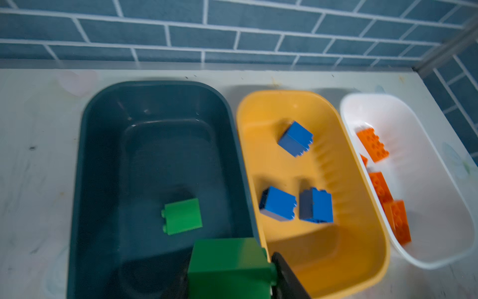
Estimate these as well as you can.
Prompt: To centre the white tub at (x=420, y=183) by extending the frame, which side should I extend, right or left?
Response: right

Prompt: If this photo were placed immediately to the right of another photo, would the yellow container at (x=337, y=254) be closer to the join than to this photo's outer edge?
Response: no

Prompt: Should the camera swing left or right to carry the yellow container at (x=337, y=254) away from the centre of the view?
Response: left

